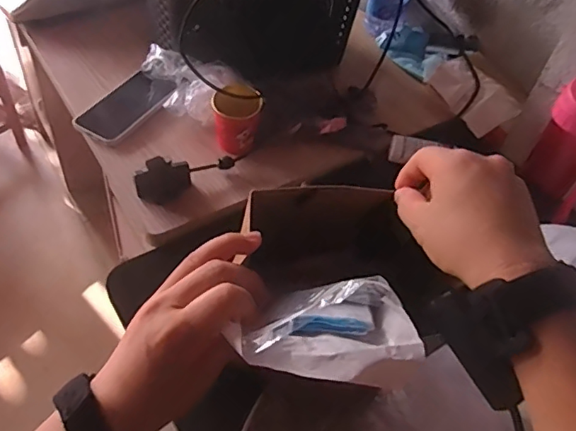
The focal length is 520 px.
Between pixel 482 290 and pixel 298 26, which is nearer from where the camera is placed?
pixel 482 290

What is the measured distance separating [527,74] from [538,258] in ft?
2.259

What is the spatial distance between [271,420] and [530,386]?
300 millimetres

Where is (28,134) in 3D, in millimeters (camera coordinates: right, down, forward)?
(-913, -286, 1786)

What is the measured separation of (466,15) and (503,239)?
2.418ft

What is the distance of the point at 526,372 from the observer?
0.254 metres

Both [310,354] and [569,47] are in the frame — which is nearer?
[310,354]

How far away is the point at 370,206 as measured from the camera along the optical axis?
0.398 meters

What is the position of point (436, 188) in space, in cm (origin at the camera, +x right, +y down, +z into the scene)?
(8.7, -1.6, 31.2)

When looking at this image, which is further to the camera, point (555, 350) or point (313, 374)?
point (313, 374)

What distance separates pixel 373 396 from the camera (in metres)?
0.527

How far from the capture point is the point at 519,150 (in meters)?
0.781

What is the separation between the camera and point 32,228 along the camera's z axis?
155.0 centimetres

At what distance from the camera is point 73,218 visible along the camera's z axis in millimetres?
1600

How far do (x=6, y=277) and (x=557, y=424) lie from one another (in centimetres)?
149.2

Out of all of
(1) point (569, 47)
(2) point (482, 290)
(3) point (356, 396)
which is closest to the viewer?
(2) point (482, 290)

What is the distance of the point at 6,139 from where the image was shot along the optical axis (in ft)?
5.633

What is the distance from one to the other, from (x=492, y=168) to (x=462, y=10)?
2.298 feet

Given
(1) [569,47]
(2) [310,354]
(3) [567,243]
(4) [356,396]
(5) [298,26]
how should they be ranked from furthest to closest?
(5) [298,26] → (1) [569,47] → (3) [567,243] → (4) [356,396] → (2) [310,354]

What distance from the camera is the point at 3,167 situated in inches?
66.99

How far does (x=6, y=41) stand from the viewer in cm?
170.5

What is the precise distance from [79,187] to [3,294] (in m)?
0.405

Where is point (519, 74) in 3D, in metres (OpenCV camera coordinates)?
(0.375, -0.231, 0.867)
